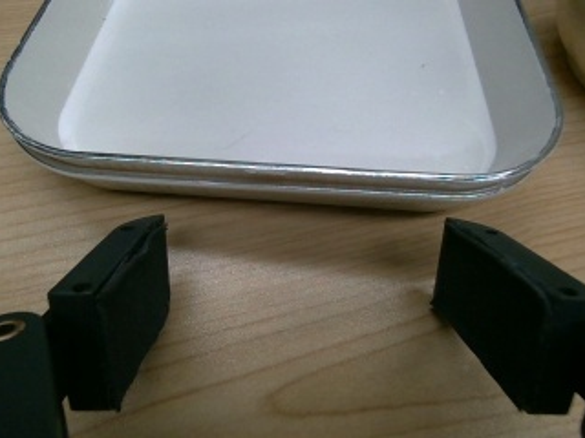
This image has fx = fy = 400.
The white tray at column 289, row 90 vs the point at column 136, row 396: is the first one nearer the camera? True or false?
false
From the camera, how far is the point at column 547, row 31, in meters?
~0.168 meters
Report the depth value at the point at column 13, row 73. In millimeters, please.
~105 millimeters
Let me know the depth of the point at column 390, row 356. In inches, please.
~3.9 inches
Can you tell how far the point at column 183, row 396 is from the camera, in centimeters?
~9.1 centimeters
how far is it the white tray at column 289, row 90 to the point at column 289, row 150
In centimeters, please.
~2.6 centimeters
